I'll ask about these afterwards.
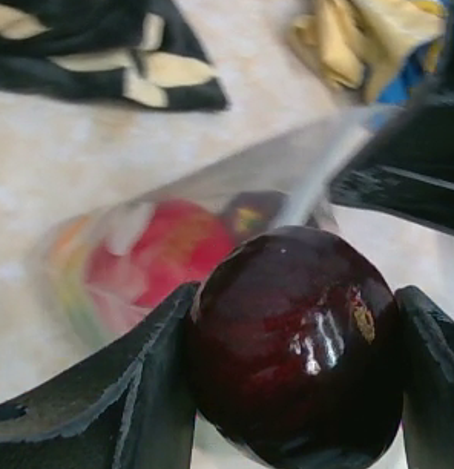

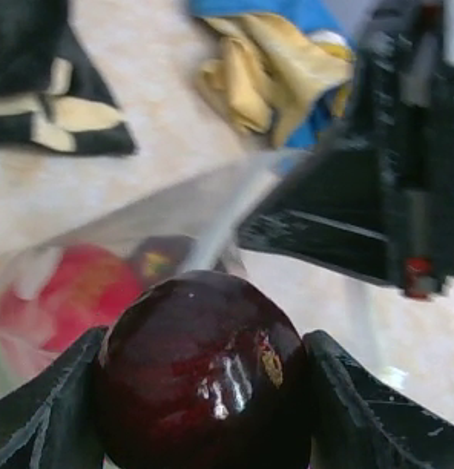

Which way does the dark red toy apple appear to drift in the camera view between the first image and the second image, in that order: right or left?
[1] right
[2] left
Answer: 2
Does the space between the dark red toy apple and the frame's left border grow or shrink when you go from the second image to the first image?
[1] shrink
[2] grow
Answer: 2
